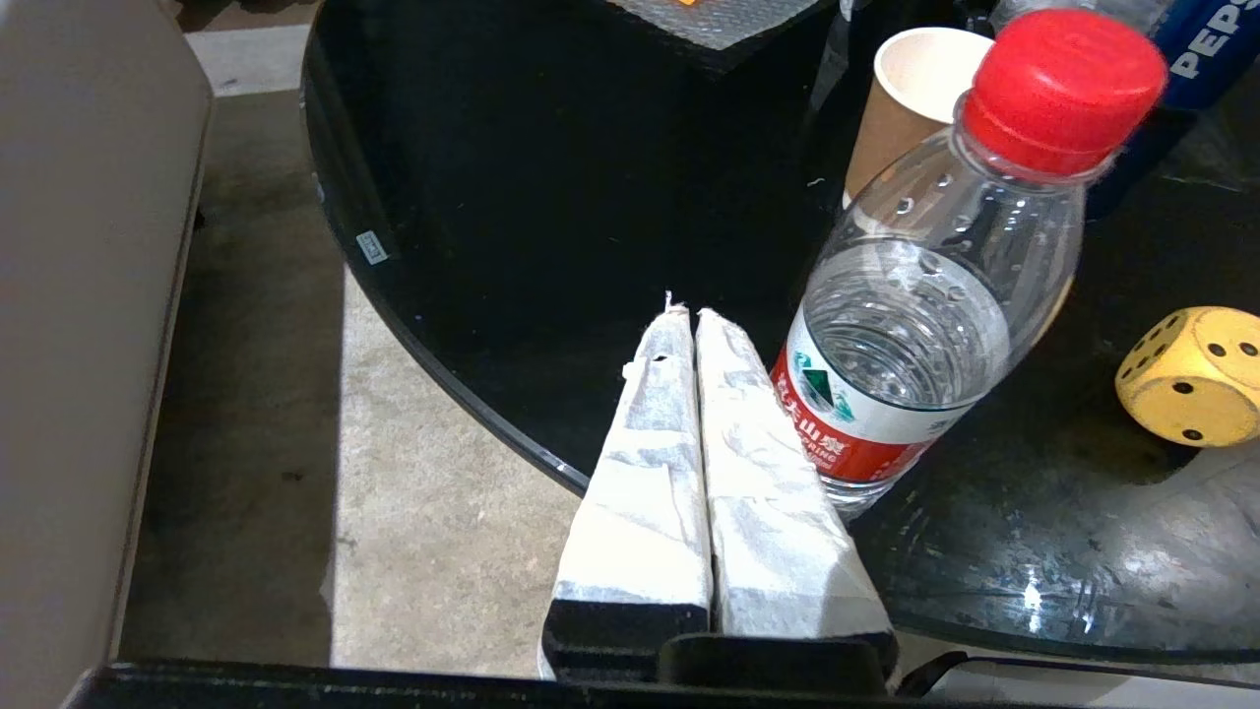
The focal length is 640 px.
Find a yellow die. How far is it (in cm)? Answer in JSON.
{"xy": [1193, 376], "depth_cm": 28.5}
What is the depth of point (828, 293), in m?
0.191
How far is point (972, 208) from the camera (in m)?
0.149
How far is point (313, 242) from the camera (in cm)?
93.0
